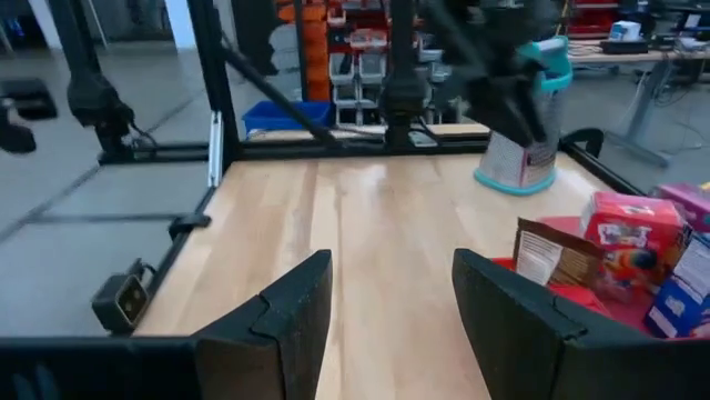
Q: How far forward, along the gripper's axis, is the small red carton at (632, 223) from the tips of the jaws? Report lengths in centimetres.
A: 23.1
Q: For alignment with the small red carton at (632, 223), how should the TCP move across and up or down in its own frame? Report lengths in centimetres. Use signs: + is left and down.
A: (-26.8, 9.0)
